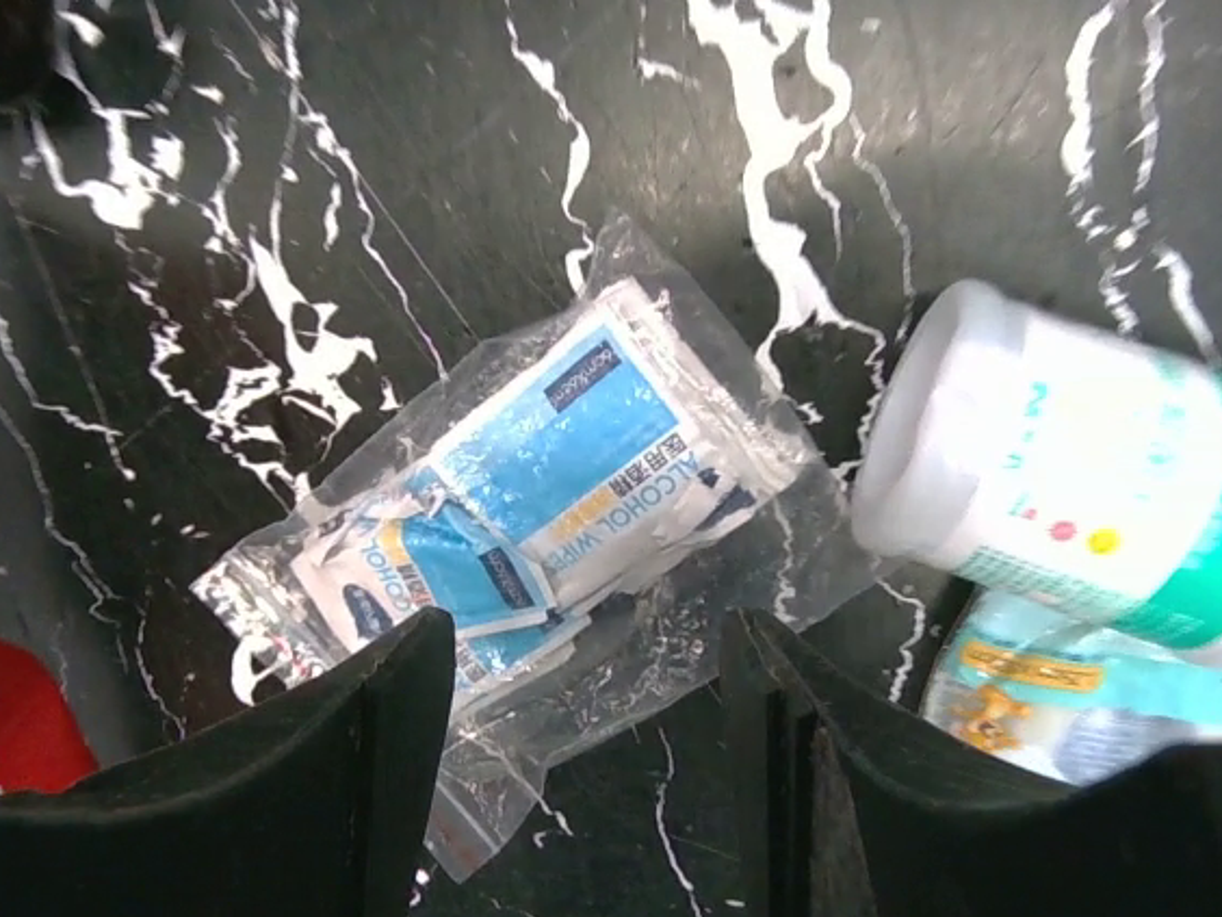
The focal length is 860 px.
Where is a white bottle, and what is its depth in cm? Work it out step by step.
Pixel: (1075, 467)
Edge pixels: (1072, 614), (1158, 352)
Size in the image = √((1158 − 1072)² + (614 − 352)²) = 276 px
Real size ≈ 4.1 cm
Distance = focal length × real size / size in the image = 860 × 4.1 / 276 = 12.8 cm
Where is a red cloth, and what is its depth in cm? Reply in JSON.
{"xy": [7, 727], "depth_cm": 17.4}
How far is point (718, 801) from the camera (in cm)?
19.6
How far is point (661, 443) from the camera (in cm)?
16.1
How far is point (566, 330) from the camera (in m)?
0.164
